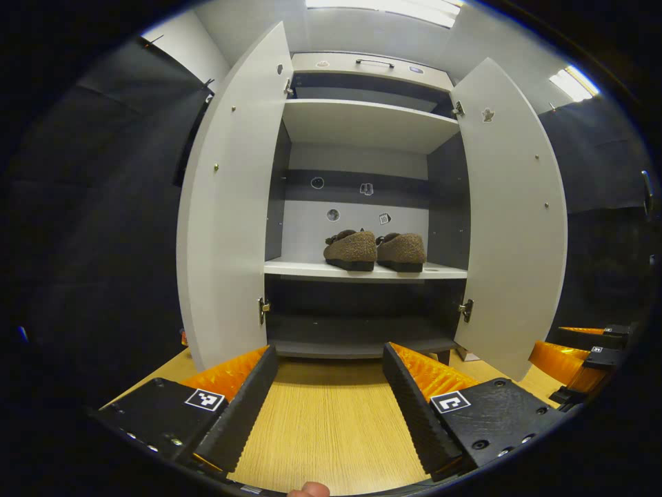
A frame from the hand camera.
Prompt: Where in the image do you see the shoe cabinet, and how far from the camera (in centimeters)? (Use 'NOT_FOUND' if it's out of view.)
Response: (368, 110), 44.9 cm

